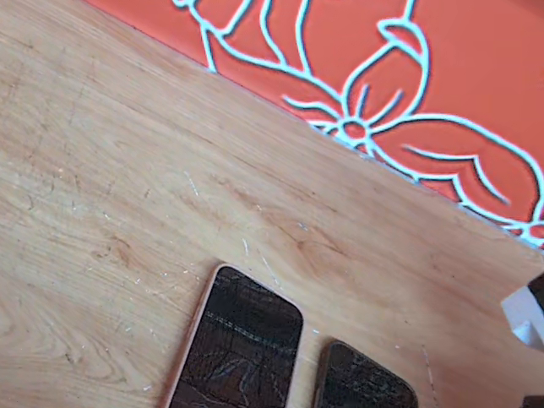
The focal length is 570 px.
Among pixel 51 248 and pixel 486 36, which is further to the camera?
pixel 486 36

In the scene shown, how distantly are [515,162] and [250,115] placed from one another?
0.28 m

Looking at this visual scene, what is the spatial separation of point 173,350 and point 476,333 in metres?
0.29

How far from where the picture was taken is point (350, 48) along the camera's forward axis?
587 millimetres

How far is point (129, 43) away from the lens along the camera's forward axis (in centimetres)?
53.1

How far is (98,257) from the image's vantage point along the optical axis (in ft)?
1.20

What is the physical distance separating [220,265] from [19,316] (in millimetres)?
147

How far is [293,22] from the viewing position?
0.57 metres

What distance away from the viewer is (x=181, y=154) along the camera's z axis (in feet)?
1.56

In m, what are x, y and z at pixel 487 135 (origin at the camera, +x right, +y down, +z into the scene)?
(0.200, -0.061, 0.638)

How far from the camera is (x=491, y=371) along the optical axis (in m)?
0.51

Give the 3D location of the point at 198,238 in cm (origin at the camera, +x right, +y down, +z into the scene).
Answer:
(-5.7, 2.4, 42.8)

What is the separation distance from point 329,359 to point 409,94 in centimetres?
29.8

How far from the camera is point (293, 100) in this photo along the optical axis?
622 mm

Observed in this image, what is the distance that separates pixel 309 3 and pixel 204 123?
147mm

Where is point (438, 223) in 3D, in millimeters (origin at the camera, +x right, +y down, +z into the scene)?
(151, 19, 610)

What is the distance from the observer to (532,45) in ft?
1.91

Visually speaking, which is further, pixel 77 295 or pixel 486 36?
pixel 486 36

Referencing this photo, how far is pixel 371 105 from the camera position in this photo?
2.042 ft

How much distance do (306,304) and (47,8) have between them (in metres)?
0.34
